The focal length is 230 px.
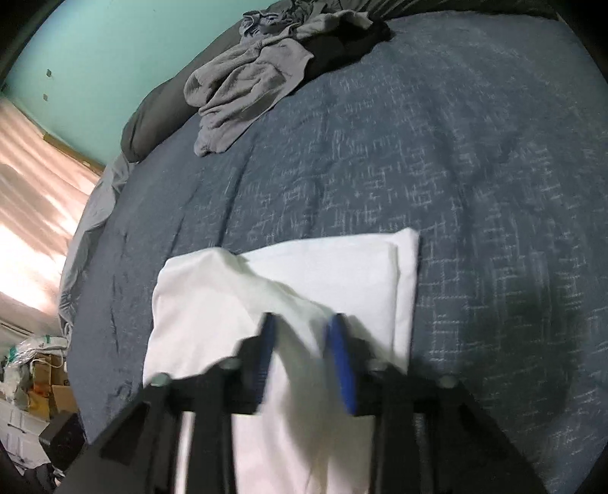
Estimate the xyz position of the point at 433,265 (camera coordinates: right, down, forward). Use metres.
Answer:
(0.069, 0.002, 0.116)

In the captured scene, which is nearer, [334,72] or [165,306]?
[165,306]

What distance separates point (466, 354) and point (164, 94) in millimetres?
1114

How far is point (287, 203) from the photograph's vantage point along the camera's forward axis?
0.645 ft

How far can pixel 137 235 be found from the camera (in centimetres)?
42.4

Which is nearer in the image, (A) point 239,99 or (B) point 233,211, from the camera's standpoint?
(B) point 233,211

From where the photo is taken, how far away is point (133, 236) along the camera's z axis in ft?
1.440

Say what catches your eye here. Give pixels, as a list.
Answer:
- turquoise wall (113, 49)

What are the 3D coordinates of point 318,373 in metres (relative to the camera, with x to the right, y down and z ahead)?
(0.006, 0.057, 0.110)

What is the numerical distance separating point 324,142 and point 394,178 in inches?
3.67

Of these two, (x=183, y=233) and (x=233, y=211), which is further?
(x=183, y=233)

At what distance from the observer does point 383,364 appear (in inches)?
3.17

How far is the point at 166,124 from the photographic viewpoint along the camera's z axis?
689 mm

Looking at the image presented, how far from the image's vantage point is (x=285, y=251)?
0.166m

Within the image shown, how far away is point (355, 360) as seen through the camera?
3.35 inches

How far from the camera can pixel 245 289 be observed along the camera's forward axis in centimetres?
15.1

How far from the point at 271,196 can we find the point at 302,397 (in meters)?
0.173

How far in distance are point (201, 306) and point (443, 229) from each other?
0.182 metres
